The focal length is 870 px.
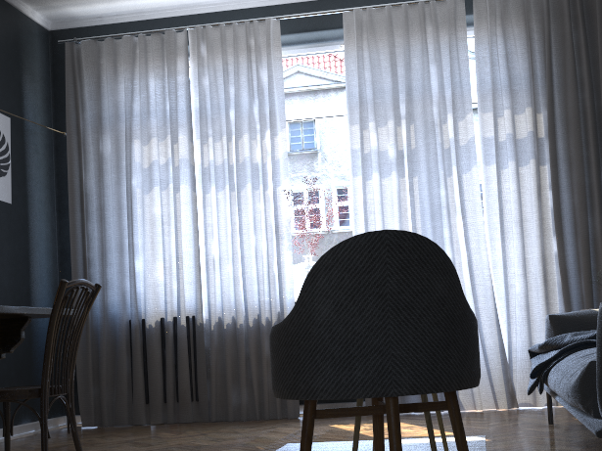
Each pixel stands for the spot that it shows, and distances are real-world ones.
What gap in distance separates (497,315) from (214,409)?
6.63ft

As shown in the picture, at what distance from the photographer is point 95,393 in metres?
6.18

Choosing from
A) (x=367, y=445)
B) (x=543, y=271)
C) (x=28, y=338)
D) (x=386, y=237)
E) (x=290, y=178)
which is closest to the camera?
(x=386, y=237)

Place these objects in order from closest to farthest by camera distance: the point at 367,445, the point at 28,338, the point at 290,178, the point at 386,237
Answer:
the point at 386,237
the point at 367,445
the point at 28,338
the point at 290,178

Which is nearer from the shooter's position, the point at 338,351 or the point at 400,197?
the point at 338,351

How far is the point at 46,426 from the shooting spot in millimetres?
3331

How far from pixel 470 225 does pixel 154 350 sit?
235 centimetres

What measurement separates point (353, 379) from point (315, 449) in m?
1.83

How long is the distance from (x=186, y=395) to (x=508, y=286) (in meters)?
2.32

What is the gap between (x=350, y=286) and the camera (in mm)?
2365

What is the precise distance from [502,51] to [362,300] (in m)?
3.93

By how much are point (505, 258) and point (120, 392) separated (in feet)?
9.22

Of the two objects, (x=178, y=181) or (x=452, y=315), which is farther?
(x=178, y=181)

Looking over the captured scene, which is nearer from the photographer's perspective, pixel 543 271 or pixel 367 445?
pixel 367 445

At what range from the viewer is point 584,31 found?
5.71 metres

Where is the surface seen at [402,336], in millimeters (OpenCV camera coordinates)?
(280, 304, 2359)

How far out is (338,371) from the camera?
93.5 inches

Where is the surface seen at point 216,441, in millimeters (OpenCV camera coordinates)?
(-460, 1182, 4711)

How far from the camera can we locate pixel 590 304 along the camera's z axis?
5480mm

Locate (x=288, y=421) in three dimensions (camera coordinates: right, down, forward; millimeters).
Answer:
(-85, 1291, 5666)

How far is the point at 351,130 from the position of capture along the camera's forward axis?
599 cm

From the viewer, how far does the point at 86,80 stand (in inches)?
253

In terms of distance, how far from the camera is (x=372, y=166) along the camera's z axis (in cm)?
593
